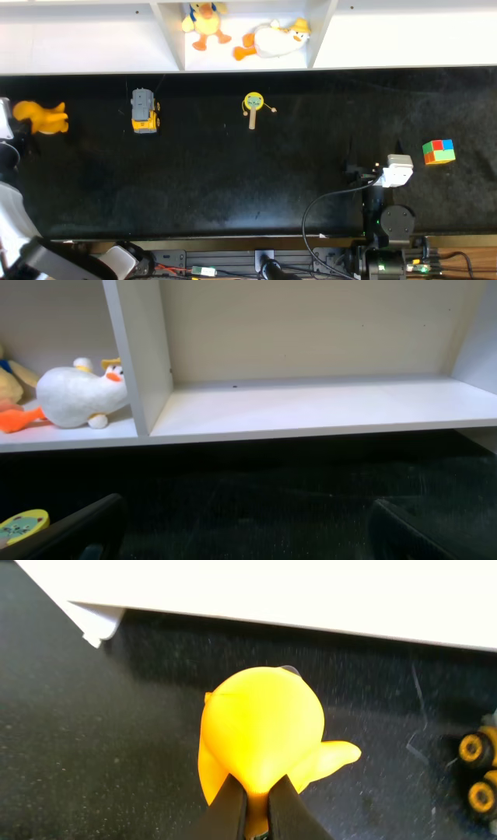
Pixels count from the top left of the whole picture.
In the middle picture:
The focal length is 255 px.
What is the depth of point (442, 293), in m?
0.445
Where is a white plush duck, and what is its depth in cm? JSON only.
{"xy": [82, 397], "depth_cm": 30.2}
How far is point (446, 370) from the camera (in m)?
0.509
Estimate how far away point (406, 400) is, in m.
0.397
